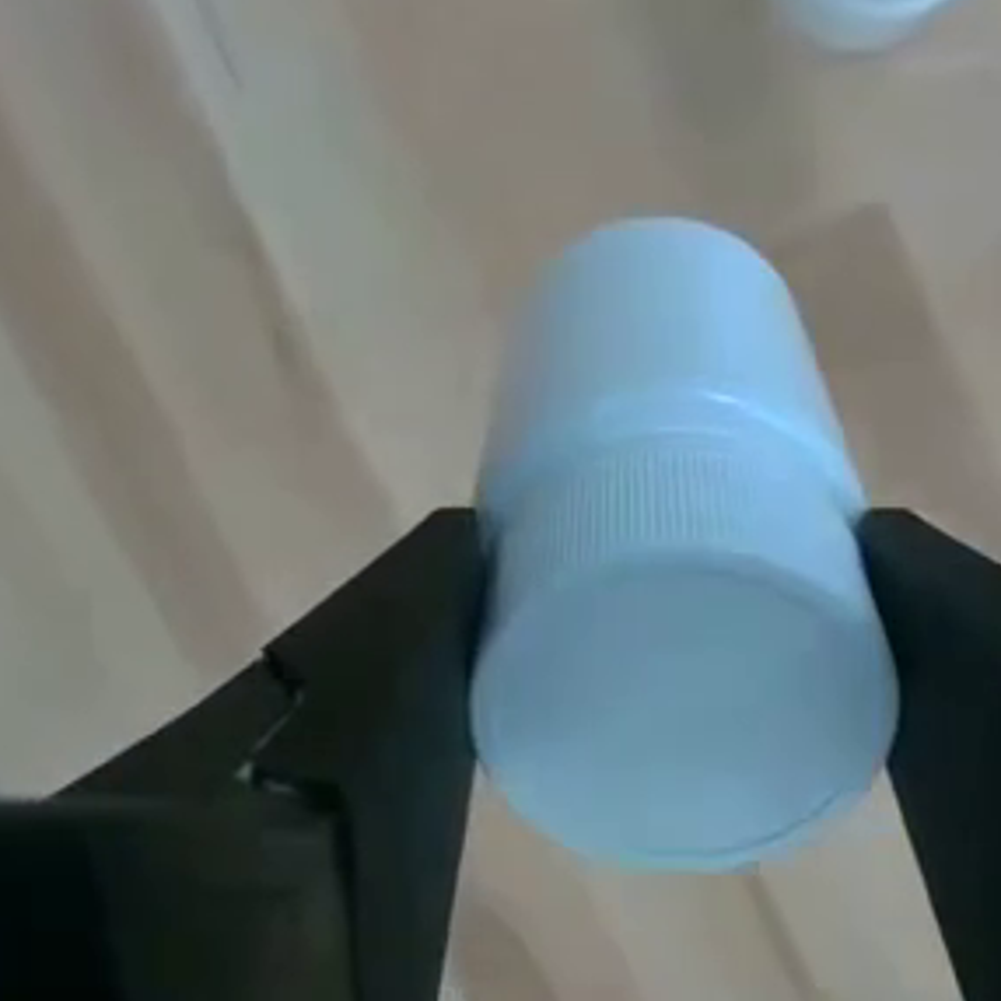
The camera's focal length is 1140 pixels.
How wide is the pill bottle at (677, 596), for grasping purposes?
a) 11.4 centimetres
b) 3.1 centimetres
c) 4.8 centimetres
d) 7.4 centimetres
b

